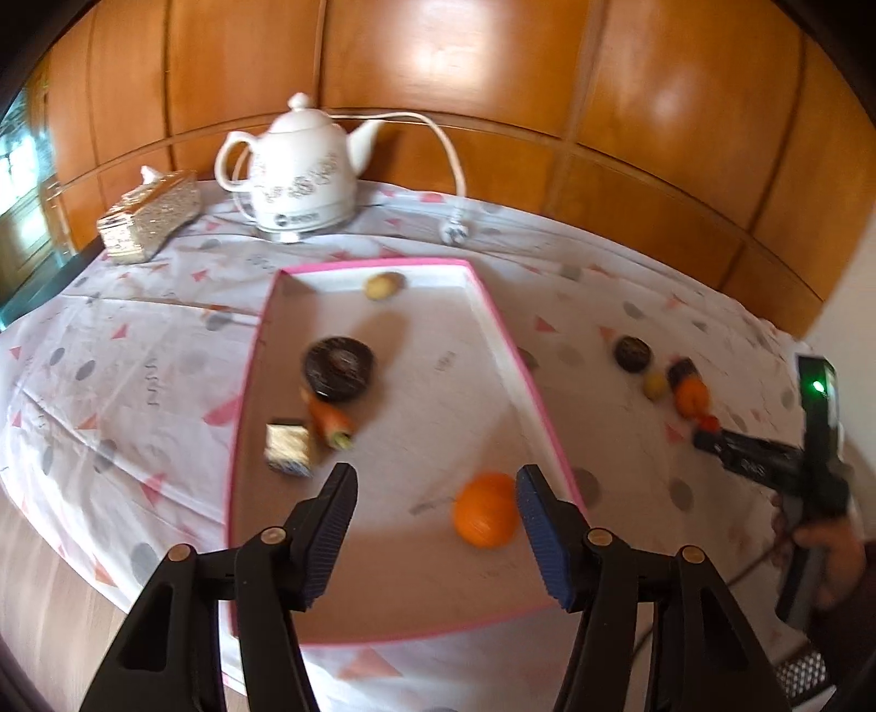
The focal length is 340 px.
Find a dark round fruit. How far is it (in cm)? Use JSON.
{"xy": [340, 368], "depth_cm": 21.2}
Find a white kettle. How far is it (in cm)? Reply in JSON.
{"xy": [304, 170], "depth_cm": 32.0}
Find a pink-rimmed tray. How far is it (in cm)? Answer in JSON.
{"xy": [491, 315], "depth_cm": 27.0}
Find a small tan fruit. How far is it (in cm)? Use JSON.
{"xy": [385, 285], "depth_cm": 29.3}
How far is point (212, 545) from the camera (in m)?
0.150
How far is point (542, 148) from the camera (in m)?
0.391
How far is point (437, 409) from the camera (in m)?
0.233
